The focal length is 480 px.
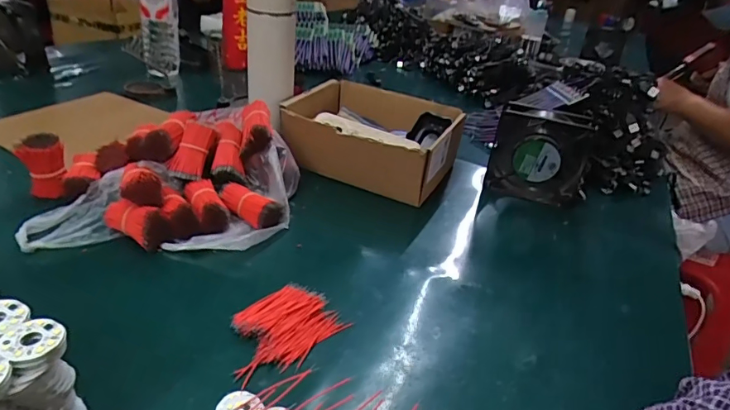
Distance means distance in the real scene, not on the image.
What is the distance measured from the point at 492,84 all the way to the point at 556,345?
2.342 ft

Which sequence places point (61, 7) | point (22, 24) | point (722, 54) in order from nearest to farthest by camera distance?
point (22, 24)
point (722, 54)
point (61, 7)

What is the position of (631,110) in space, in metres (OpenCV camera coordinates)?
(0.398, -0.141, 0.708)

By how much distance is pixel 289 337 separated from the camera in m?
0.398

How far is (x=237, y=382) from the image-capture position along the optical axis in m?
0.360

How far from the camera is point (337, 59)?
1076 millimetres

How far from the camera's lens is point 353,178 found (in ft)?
2.086

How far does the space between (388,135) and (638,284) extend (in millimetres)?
351

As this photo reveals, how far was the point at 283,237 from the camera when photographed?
20.56 inches

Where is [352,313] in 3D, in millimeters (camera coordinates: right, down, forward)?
(-11, 100, 437)

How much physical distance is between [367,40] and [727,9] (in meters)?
0.793

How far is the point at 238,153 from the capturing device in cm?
58.1

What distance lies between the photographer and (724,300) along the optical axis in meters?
1.108

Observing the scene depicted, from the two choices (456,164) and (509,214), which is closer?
(509,214)

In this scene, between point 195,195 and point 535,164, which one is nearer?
point 195,195

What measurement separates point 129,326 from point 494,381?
0.307m

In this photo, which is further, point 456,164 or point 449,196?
point 456,164

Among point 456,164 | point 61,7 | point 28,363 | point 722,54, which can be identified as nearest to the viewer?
point 28,363

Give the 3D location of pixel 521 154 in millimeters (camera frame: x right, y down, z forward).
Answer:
(205, -67, 624)

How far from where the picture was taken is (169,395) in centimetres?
34.7

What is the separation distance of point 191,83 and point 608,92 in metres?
0.739

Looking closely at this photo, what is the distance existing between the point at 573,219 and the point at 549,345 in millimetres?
257

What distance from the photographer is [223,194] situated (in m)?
0.544
